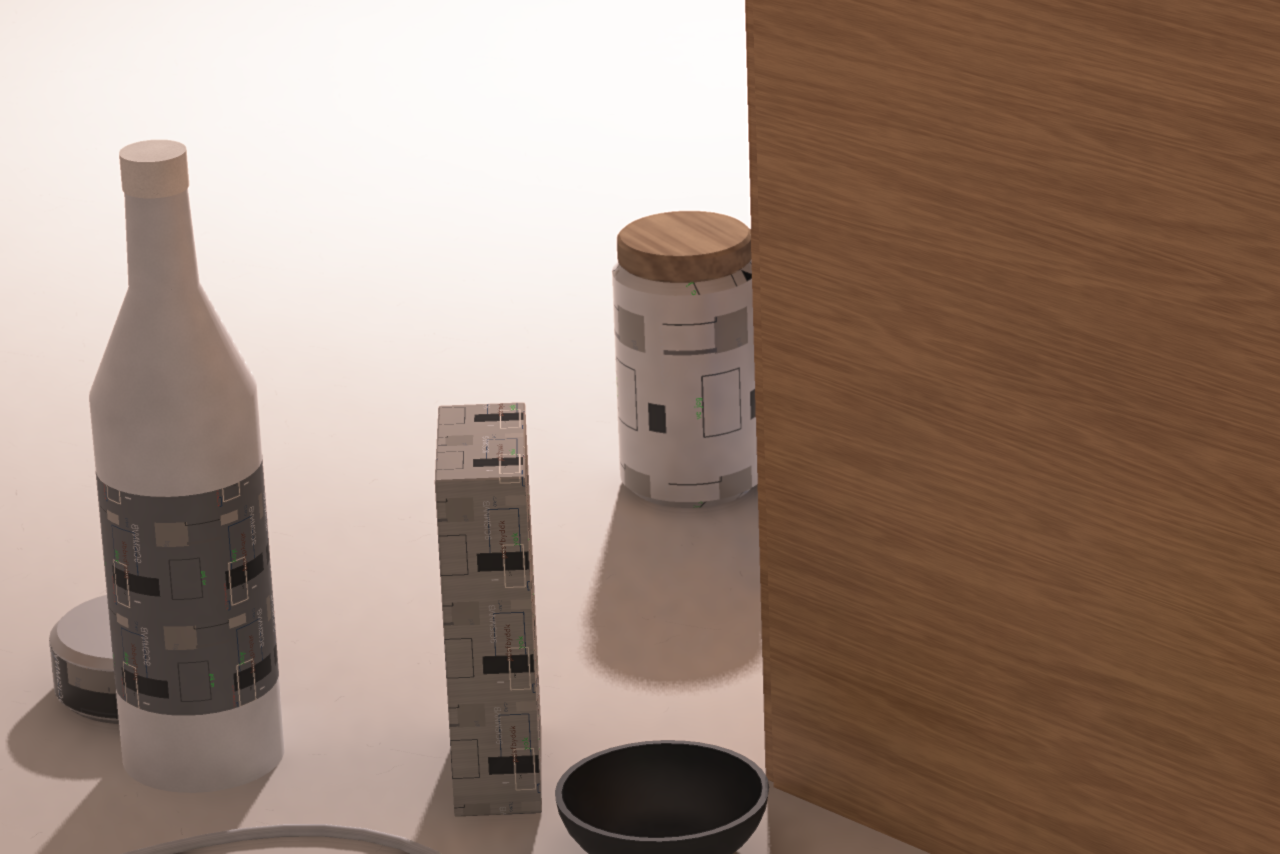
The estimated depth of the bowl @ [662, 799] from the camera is 1.96 meters.
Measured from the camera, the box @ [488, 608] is 1.93 meters away.
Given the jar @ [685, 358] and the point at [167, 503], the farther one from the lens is the jar @ [685, 358].
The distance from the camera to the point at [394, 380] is 2.45 meters.
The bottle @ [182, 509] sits 1.95 meters from the camera.
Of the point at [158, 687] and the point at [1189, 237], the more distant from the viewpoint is the point at [158, 687].
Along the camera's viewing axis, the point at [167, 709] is 1.99 meters out.
